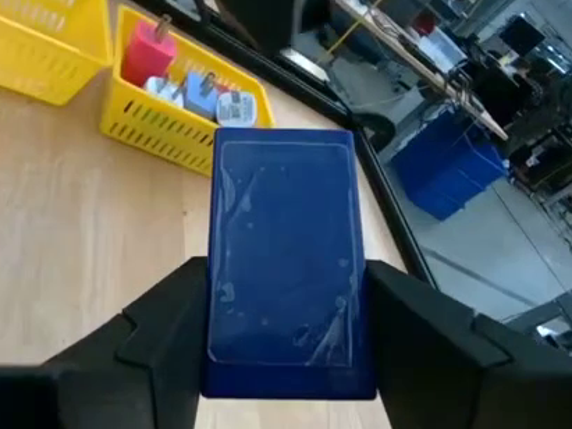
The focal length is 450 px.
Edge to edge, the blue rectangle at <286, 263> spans 33 millimetres.
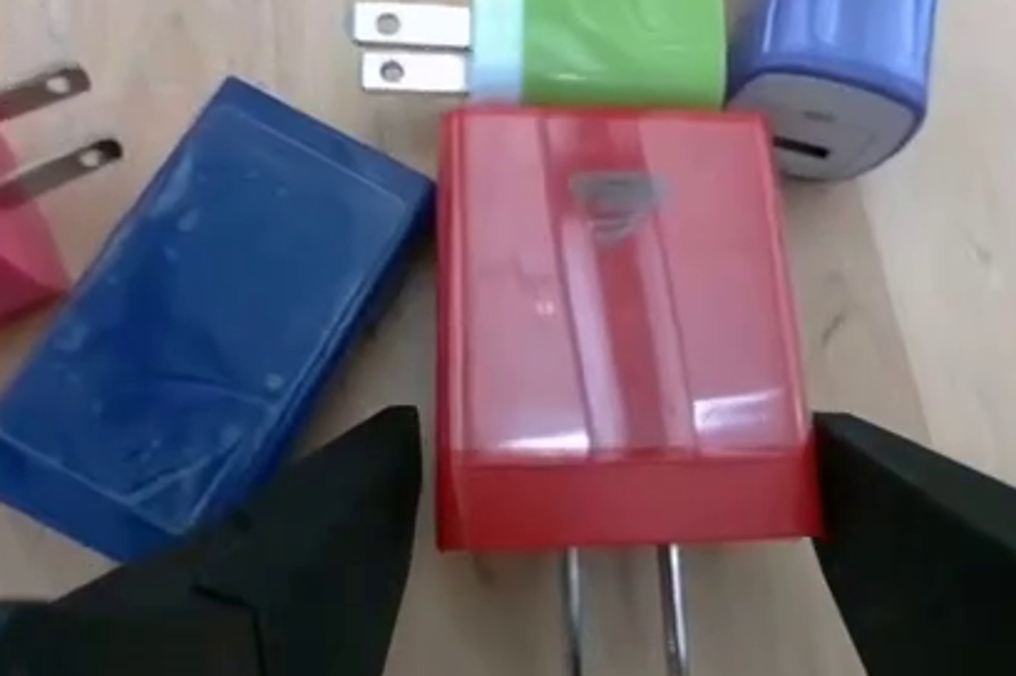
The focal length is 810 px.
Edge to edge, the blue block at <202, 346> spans 33 millimetres.
